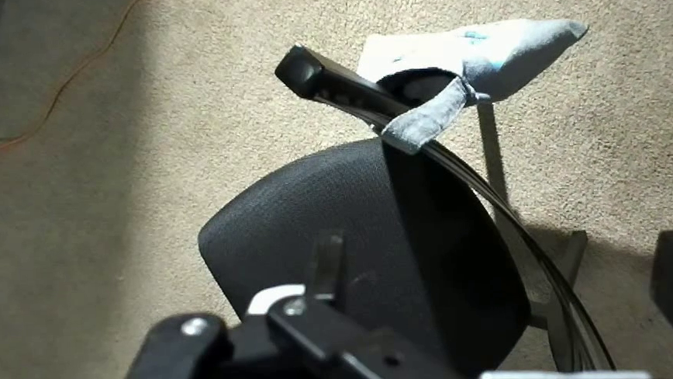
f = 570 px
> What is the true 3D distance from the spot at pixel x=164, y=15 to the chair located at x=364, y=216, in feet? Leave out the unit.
2.7
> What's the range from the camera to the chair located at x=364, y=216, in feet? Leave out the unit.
2.5
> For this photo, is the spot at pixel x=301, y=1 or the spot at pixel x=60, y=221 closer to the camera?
spot at pixel x=301, y=1
